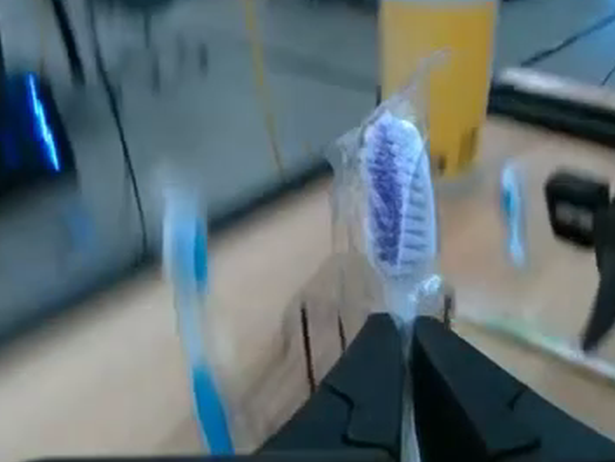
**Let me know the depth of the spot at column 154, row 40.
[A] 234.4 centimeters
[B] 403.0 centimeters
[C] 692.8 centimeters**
[B]

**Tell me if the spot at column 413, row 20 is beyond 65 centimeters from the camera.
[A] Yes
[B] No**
[B]

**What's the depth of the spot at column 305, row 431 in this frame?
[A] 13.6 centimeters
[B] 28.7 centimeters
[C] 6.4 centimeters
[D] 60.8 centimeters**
[C]

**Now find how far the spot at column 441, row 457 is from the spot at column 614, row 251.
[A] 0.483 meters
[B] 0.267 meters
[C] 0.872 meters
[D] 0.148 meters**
[B]

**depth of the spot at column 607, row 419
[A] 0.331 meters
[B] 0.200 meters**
[A]

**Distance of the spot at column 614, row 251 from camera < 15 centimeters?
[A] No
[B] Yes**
[A]

